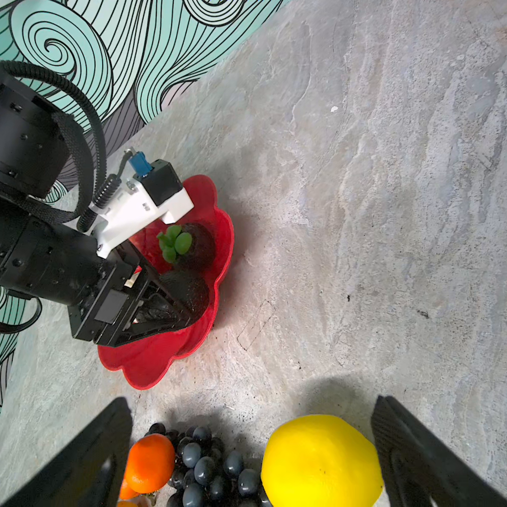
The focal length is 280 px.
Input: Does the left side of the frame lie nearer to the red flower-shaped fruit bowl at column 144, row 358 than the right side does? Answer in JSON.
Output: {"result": "yes"}
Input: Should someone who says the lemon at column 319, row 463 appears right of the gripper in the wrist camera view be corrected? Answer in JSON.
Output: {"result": "no"}
